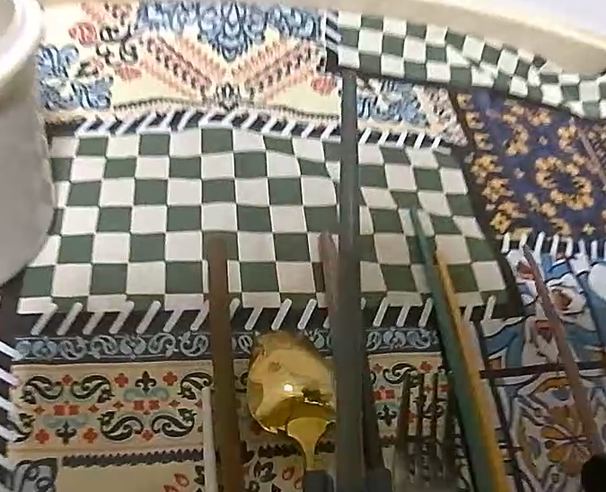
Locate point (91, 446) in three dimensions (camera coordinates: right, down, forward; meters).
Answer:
(-0.073, 0.064, 0.167)

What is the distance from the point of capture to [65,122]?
252 mm

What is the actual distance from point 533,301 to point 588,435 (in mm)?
67

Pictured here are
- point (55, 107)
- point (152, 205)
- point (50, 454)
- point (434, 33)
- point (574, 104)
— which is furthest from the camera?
point (574, 104)

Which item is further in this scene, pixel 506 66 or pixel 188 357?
pixel 506 66

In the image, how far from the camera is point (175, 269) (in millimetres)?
214

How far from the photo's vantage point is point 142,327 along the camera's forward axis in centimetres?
19.6

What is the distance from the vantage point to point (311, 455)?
0.177 meters

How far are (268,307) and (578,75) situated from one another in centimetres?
30.5

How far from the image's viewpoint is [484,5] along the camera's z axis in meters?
0.337

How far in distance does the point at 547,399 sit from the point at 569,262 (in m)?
0.085

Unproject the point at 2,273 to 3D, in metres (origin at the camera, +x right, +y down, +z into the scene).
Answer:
(-0.116, 0.006, 0.190)

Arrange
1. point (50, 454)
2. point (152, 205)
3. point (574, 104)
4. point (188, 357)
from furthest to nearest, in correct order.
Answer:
point (574, 104) → point (152, 205) → point (188, 357) → point (50, 454)

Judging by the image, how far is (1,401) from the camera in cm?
16.8

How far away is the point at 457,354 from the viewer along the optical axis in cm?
21.6

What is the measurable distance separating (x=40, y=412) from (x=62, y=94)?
169 millimetres

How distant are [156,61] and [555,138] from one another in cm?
24.8

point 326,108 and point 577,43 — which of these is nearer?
point 326,108

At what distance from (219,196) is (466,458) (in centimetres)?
14.9

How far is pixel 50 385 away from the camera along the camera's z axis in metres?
0.176

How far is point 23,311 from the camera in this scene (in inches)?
7.49

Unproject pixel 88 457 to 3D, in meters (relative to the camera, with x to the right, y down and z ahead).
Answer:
(-0.073, 0.067, 0.164)

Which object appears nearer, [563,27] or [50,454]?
[50,454]
